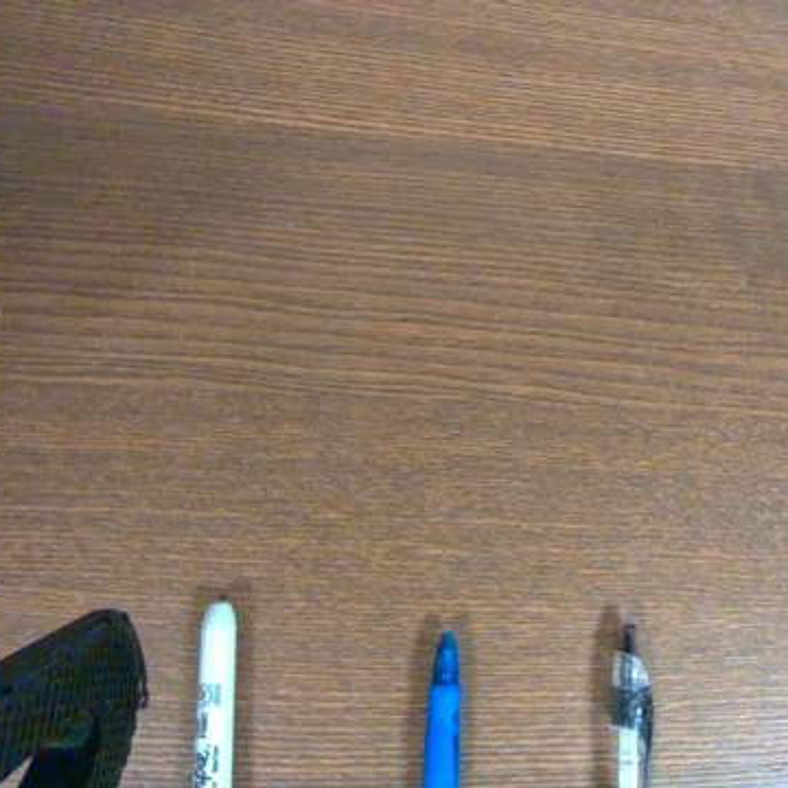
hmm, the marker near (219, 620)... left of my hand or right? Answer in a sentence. In this image, the marker near (219, 620) sits on the gripper's left.
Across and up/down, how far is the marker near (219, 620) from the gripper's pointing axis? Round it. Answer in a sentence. Aligning the claw with the marker near (219, 620) in gripper coordinates takes 9 centimeters to the left and 10 centimeters down.
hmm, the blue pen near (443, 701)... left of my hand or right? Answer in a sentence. In this image, the blue pen near (443, 701) sits on the gripper's left.
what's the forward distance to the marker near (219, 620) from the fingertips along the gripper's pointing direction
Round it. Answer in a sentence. Measured along the approach axis, the fingertips are short of the marker near (219, 620) by 11 centimeters.
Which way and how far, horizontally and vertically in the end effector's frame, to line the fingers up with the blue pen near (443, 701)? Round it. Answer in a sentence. The alignment correction needed for the blue pen near (443, 701) in gripper coordinates is 2 centimeters to the left and 12 centimeters down.
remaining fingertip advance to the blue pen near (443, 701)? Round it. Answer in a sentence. For the fingertips to be even with the blue pen near (443, 701), the arm must advance 9 centimeters.
